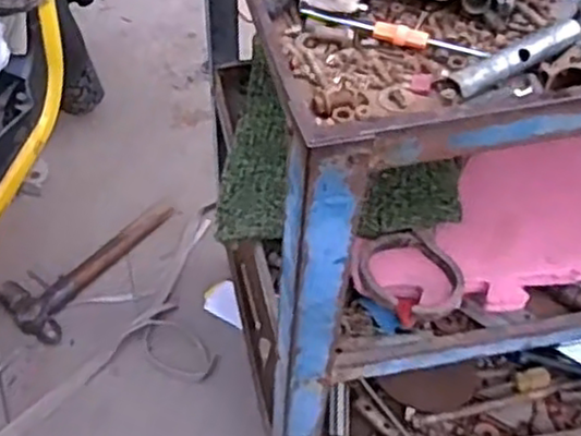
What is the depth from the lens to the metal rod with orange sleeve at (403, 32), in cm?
54.3
